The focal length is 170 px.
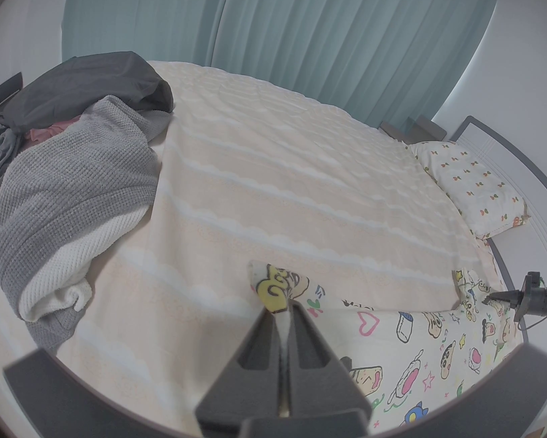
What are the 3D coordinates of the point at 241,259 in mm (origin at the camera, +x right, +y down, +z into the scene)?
(-30, 38, 161)

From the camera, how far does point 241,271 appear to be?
0.153 meters

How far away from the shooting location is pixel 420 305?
17.6 centimetres

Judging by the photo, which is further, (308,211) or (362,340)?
(308,211)

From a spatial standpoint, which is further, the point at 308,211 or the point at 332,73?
the point at 332,73

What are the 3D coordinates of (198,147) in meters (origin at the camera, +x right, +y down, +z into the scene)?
(-0.119, -0.112, 0.251)

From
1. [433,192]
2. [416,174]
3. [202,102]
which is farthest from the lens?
[416,174]

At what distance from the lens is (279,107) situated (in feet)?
1.638

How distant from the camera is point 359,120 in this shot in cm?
111.6

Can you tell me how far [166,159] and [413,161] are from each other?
37.58 inches

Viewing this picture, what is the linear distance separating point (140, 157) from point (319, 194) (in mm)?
233

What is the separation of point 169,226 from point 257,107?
0.434 metres

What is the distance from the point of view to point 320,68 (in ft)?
2.827

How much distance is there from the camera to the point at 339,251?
0.197 meters

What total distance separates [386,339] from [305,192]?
0.204m

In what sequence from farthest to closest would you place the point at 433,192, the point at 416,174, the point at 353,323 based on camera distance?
the point at 416,174
the point at 433,192
the point at 353,323

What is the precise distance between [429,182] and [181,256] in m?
0.847

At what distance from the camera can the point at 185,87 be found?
0.415m

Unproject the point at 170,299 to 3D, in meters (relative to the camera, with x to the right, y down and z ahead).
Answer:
(-0.077, 0.060, 0.114)

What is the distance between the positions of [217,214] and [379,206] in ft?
0.913

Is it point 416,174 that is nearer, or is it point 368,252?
point 368,252

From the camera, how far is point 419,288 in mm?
195

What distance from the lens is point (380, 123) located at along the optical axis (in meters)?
1.116
